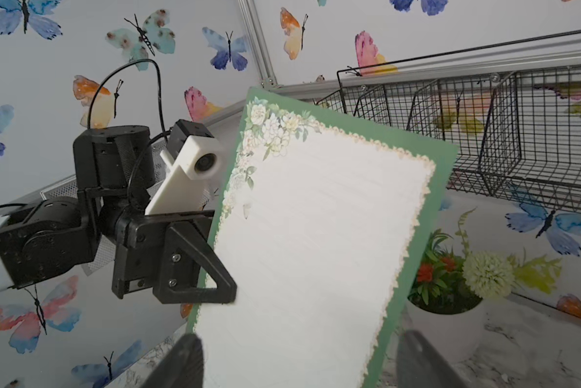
Q1. left or right of the gripper, the green-bordered sheet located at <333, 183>?
A1. Right.

Q2. How far ahead of the fingertips, along the approach axis, is the green-bordered sheet?
A2. About 11.2 cm.

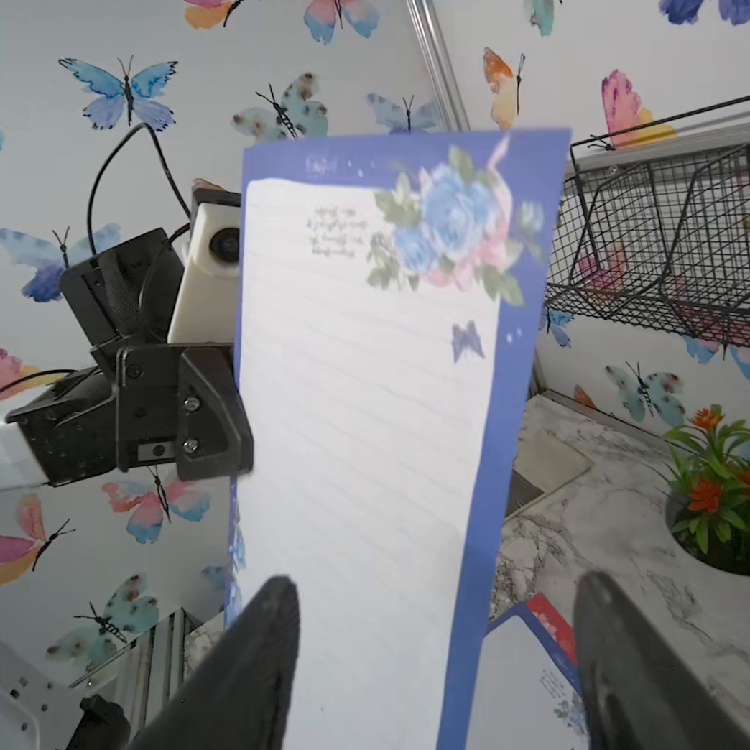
Q3. How far ahead of the fingertips, along the approach axis, is the stationery paper located at <399, 228>?
A3. About 6.6 cm.

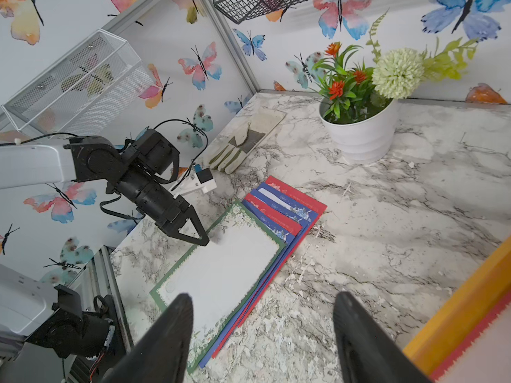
Q4. How far ahead of the fingertips, along the approach axis, is the potted flower?
A4. About 31.6 cm.

